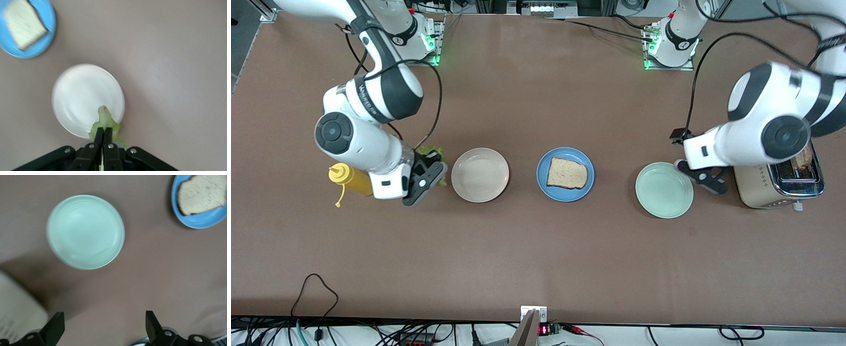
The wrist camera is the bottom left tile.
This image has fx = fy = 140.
Along the approach direction, how far must the gripper still advance to reach the round pale mint-green plate at (85, 232) in mm?
Around 228 millimeters.

How far should the hand move laterally to line up with the round pale mint-green plate at (85, 232) in mm?
Left: 70 millimeters.

To aim at the round pale mint-green plate at (85, 232), must I shift up or down in what my camera sees?
Up.

